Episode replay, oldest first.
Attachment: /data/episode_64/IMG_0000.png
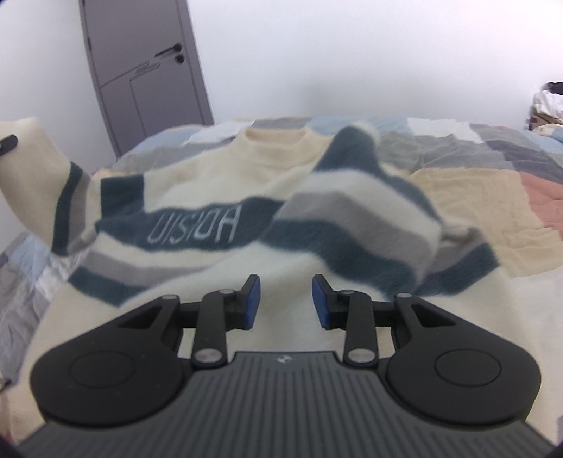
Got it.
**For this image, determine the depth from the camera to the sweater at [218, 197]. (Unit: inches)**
14.6 in.

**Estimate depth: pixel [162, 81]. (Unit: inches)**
47.5 in.

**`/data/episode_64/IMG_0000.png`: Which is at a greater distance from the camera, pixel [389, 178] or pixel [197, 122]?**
Pixel [197, 122].

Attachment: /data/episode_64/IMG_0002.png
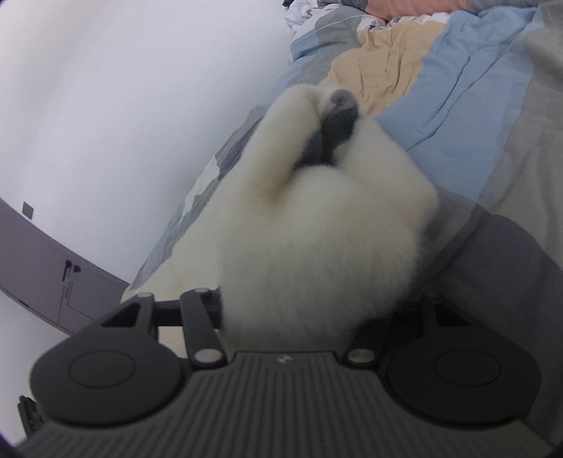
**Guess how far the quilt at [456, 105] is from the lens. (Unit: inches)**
5.8 in.

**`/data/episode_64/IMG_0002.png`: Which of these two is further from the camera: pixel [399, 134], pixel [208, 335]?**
Pixel [399, 134].

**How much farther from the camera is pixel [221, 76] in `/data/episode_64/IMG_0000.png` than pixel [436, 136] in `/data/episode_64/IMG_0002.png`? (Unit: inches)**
38.2 in.

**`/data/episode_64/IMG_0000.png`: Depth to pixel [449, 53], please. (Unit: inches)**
30.1 in.

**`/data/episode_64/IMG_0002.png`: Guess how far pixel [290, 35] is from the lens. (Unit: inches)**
37.0 in.

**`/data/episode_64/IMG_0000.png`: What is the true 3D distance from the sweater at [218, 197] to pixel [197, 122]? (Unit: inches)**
44.7 in.

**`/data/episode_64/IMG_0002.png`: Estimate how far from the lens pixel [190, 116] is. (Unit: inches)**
40.3 in.

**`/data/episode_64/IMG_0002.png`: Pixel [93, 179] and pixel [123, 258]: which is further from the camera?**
Pixel [123, 258].

